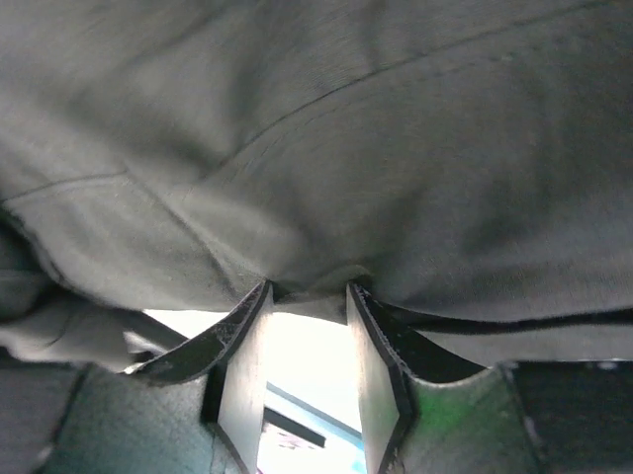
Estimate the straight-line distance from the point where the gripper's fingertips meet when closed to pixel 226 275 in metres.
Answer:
0.04

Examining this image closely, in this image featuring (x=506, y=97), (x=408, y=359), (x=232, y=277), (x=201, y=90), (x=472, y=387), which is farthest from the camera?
(x=232, y=277)

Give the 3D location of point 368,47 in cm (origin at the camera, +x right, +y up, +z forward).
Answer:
(1.4, 4.9, 9.8)

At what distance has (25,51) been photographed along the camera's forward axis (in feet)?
0.40

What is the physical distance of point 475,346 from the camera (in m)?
0.14

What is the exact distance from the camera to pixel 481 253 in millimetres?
120

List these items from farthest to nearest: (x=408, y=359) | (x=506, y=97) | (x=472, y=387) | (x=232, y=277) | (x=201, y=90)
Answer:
1. (x=232, y=277)
2. (x=201, y=90)
3. (x=506, y=97)
4. (x=408, y=359)
5. (x=472, y=387)

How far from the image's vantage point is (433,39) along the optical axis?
93mm

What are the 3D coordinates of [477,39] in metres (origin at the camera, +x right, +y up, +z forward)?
(0.039, 0.047, 0.091)

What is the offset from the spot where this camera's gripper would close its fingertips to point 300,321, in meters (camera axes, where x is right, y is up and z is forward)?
(-0.005, -0.020, 0.038)

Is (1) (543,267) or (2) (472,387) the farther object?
(1) (543,267)

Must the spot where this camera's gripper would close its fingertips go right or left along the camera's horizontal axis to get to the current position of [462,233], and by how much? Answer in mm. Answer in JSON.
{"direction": "right", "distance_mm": 47}

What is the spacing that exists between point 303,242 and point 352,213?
2.1 cm

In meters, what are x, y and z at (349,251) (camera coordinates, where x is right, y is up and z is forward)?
(0.012, -0.005, 0.132)

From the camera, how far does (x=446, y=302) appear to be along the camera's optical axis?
131 millimetres

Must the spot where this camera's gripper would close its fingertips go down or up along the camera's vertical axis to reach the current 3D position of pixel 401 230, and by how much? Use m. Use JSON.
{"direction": "up", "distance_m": 0.023}

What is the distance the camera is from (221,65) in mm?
111

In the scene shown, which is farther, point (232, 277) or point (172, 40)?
point (232, 277)

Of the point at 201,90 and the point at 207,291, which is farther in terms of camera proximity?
the point at 207,291

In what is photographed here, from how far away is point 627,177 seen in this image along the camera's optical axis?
0.09 meters

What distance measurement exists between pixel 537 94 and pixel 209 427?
103mm

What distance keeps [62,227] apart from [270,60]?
13.1 centimetres

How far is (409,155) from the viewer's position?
110 mm

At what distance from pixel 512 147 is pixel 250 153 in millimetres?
76

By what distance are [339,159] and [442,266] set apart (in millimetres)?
48

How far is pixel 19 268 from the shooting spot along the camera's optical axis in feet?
0.59

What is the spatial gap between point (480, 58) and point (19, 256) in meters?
0.21
